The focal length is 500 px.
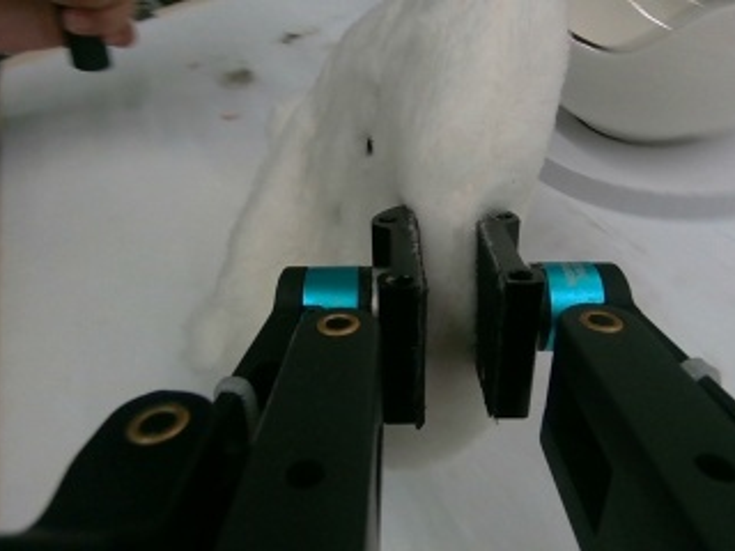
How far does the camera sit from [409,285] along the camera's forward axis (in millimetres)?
86

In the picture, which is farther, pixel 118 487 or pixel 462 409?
pixel 462 409

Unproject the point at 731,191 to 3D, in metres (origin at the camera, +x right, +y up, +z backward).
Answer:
(0.159, 0.037, -0.206)

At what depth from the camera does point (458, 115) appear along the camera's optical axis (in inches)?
4.09

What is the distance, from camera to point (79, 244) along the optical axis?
0.897 feet

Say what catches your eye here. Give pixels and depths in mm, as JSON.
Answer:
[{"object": "white eggshell-shaped ceramic bowl", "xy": [708, 70], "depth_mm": 175}]

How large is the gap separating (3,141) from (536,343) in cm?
40.8

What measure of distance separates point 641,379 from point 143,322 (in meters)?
0.216

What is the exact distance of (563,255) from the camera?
0.701 ft

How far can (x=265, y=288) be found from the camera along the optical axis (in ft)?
0.604

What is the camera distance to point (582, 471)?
70mm

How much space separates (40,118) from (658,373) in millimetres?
436

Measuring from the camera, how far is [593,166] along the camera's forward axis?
231 mm

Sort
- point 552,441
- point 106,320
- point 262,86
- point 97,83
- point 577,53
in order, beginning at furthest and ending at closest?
point 97,83
point 262,86
point 106,320
point 577,53
point 552,441

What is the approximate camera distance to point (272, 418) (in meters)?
0.057

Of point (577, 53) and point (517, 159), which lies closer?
point (517, 159)

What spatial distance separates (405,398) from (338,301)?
0.070ft

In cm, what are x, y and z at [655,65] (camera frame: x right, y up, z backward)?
(10.9, 8.0, -18.0)
